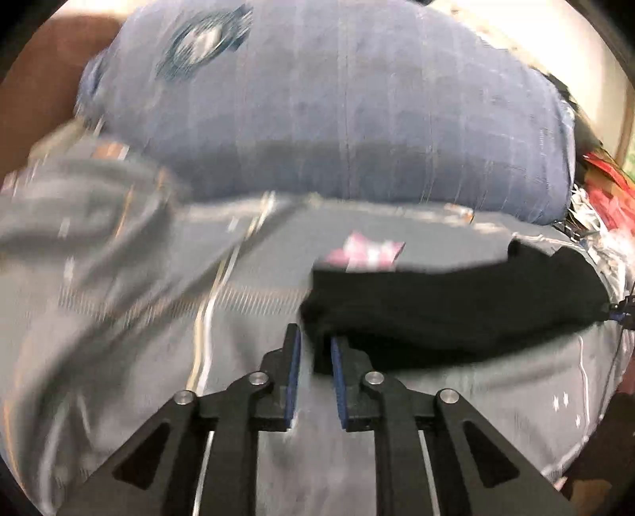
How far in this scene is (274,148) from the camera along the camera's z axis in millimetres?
335

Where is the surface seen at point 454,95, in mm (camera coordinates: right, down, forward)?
(260, -321, 318)

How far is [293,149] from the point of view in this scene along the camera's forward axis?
1.119ft

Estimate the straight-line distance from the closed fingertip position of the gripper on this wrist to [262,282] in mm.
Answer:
129

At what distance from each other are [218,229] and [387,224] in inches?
9.40

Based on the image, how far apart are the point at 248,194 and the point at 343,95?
0.222m

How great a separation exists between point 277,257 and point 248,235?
0.045 meters

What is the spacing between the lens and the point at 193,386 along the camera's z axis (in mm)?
158

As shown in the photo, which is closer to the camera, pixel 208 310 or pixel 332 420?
pixel 332 420

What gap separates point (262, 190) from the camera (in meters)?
0.371

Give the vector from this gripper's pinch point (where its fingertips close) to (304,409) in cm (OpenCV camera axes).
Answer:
(-0.8, 6.9, 2.6)

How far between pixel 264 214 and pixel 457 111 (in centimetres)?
40.3

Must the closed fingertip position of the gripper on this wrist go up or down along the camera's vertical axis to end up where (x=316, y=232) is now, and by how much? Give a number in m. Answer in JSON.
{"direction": "up", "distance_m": 0.080}

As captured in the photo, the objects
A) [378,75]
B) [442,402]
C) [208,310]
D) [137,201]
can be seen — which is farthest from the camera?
[378,75]

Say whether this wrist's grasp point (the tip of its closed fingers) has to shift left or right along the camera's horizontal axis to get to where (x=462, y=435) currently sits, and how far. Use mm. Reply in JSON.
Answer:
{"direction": "right", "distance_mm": 42}

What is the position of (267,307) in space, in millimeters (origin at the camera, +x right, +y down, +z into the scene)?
(-45, 38, 223)

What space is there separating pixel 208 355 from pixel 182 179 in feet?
0.961

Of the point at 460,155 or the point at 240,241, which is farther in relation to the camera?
the point at 460,155

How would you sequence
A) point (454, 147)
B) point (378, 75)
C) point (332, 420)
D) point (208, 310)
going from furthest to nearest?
point (454, 147) → point (378, 75) → point (208, 310) → point (332, 420)

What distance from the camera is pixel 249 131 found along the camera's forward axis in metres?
0.316

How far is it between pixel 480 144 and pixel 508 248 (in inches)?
9.05

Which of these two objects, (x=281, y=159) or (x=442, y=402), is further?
(x=281, y=159)

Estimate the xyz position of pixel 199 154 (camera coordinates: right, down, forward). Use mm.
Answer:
(-180, -174, 318)

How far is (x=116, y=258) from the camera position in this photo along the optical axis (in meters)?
0.186

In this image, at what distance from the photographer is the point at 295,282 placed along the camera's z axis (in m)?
0.248

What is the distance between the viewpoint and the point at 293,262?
27.1 centimetres

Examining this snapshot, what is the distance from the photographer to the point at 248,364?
17.6cm
